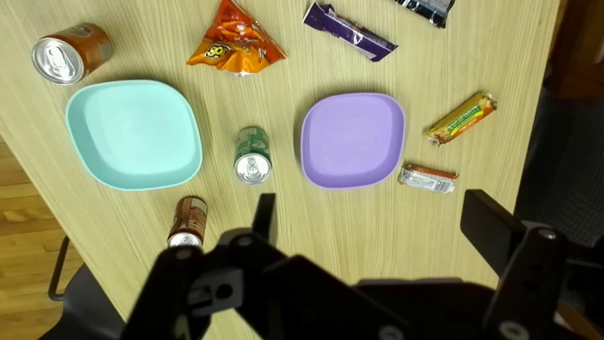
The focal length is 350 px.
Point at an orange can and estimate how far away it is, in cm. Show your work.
Position in the image: (92, 47)
Opposite edges: (64, 29), (81, 79)
Apparent span = √((81 − 64)² + (79 − 29)²) = 53 px
True span ≈ 5.8 cm
Depth = focal length × true span ÷ apparent span = 350 × 5.8 ÷ 53 = 38.3 cm
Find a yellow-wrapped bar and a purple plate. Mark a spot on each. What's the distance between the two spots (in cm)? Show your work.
Yellow-wrapped bar: at (462, 118), depth ≈ 61.1 cm
Purple plate: at (353, 137), depth ≈ 62.2 cm
Gap in the image plane ≈ 19.3 cm
Depth gap = 62.2 − 61.1 = 1.1 cm
Straight-line distance = √(gap in the image plane² + depth gap²) = √(19.3² + 1.1²) = 19.3 cm
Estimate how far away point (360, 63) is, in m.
0.56
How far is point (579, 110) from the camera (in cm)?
87.6
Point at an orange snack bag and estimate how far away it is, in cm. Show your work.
Position in the image: (235, 39)
Opposite edges: (206, 30), (268, 65)
Apparent span = √((268 − 206)² + (65 − 30)²) = 71 px
True span ≈ 9.4 cm
Depth = focal length × true span ÷ apparent span = 350 × 9.4 ÷ 71 = 46.3 cm
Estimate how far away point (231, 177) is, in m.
0.63
